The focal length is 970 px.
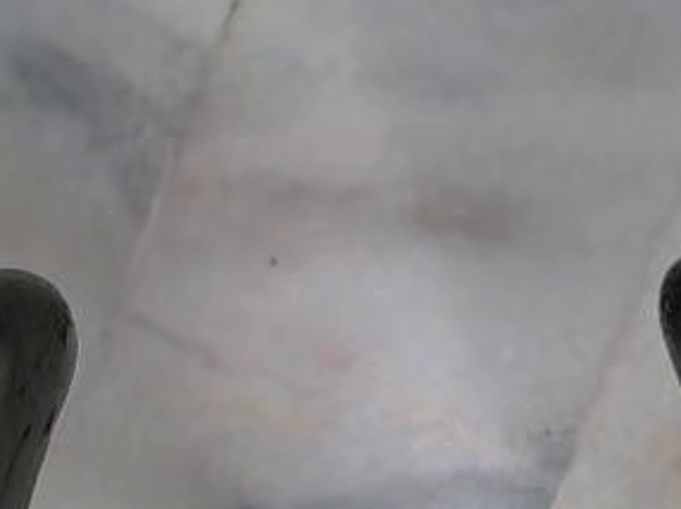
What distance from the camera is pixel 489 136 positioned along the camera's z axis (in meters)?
0.656

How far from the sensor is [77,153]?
64.2 cm

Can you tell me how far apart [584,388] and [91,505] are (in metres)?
0.338

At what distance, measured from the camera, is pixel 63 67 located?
0.646m

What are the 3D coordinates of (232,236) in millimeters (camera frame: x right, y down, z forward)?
(-73, -11, 642)

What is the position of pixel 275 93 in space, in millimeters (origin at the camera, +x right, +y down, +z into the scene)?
(-45, -107, 650)

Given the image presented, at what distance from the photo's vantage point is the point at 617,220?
25.87 inches

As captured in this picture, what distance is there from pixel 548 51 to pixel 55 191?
1.125ft

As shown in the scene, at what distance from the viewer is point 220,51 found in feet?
2.134

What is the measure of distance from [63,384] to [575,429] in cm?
58.5

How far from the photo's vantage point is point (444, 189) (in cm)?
65.1

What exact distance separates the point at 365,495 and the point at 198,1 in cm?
35.0

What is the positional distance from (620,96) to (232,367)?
31.5 cm

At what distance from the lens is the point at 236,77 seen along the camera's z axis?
650 millimetres

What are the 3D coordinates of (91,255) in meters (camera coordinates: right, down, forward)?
(-0.168, 0.001, 0.637)

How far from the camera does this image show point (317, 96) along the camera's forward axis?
0.652 metres

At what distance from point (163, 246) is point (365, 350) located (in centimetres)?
15.2

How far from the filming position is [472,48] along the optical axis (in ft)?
2.163
